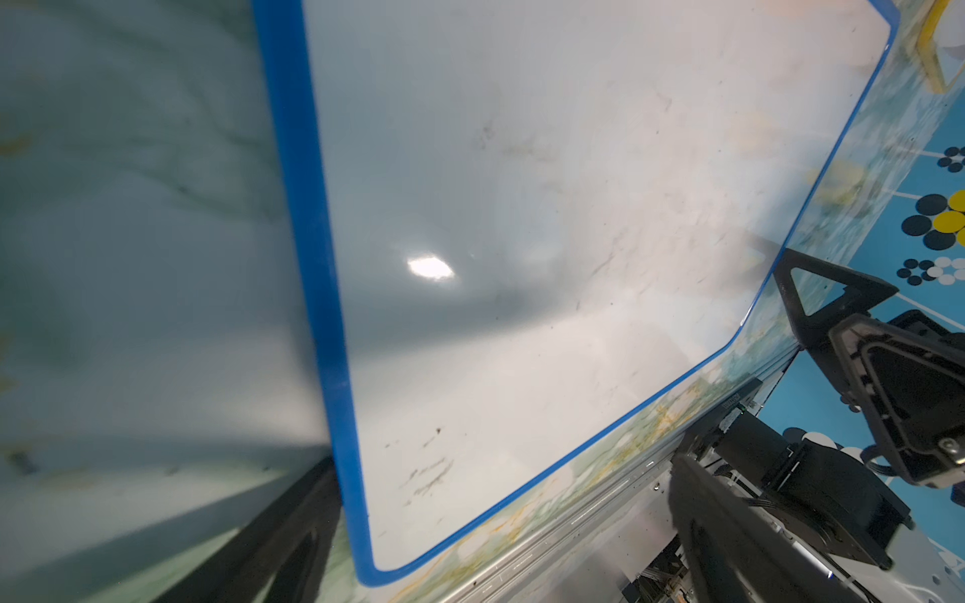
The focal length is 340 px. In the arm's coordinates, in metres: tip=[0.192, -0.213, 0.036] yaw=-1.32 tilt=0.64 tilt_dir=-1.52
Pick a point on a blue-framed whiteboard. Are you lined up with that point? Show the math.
Blue-framed whiteboard: pixel (571, 156)
Going straight down, the gripper lands at: (453, 409)
Offset right in the image ≈ 0.041 m
Offset up in the image ≈ 0.071 m
Image right, in the arm's axes = (cos(yaw), sin(yaw)) = (cos(-1.32), sin(-1.32)) = (0.248, -0.969)
Image up, in the arm's axes = (-sin(yaw), cos(yaw)) = (0.969, 0.248)
Move = offset right × image right + offset up × image up = 0.041 × (0.248, -0.969) + 0.071 × (0.969, 0.248) = (0.079, -0.022) m
New position = tip + move = (0.192, -0.213) + (0.079, -0.022) = (0.271, -0.235) m
Distance to move = √(0.079² + (-0.022)²) = 0.082 m
Lined up (within 0.02 m)? 0.082 ≥ 0.02, so no
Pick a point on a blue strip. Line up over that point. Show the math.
Blue strip: pixel (306, 156)
Going straight down, the gripper lands at: (453, 409)
Offset right in the image ≈ -0.022 m
Offset up in the image ≈ 0.081 m
Image right, in the arm's axes = (cos(yaw), sin(yaw)) = (cos(-1.32), sin(-1.32)) = (0.248, -0.969)
Image up, in the arm's axes = (-sin(yaw), cos(yaw)) = (0.969, 0.248)
Move = offset right × image right + offset up × image up = -0.022 × (0.248, -0.969) + 0.081 × (0.969, 0.248) = (0.073, 0.041) m
New position = tip + move = (0.192, -0.213) + (0.073, 0.041) = (0.265, -0.172) m
Distance to move = √(0.073² + 0.041²) = 0.084 m
Lined up before the move (within 0.02 m)? 0.084 ≥ 0.02, so no
